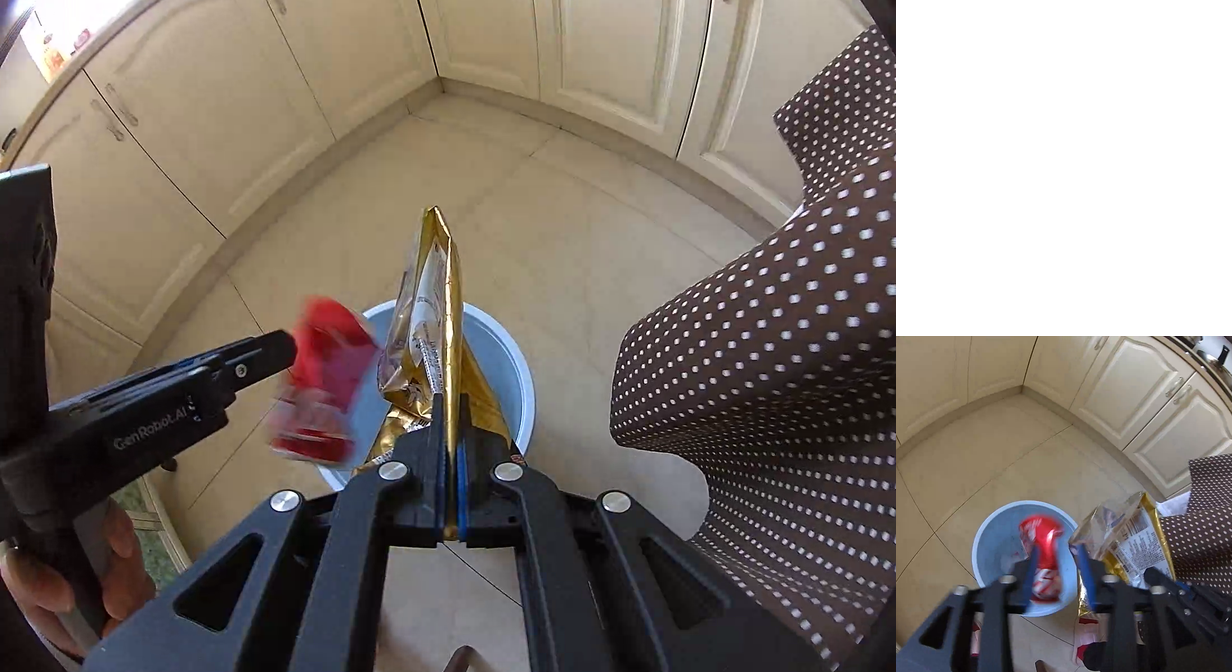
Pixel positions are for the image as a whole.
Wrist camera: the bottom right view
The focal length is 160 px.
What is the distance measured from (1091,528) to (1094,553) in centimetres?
3.0

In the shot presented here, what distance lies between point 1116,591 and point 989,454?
73.4 centimetres

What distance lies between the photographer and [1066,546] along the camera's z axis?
0.410 m

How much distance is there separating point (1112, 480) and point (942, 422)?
98.8cm

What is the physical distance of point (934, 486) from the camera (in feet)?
1.616

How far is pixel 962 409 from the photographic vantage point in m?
0.626

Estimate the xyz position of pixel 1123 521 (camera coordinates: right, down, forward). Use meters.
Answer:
(0.061, 0.018, 0.154)

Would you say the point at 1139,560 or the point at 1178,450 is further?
the point at 1178,450

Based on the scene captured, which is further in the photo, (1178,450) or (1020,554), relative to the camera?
(1178,450)

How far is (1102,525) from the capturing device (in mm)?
173

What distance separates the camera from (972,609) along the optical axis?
5.8cm

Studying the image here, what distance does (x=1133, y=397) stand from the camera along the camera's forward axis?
1.946ft

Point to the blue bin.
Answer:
(986,542)

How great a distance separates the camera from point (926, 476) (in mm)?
489

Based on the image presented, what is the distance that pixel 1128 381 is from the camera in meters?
0.548

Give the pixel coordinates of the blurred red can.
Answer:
(1044, 555)

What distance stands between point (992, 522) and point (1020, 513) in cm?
8.1

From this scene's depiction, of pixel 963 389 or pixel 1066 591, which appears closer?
pixel 1066 591

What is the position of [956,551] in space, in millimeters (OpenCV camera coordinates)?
(-373, 162, 444)
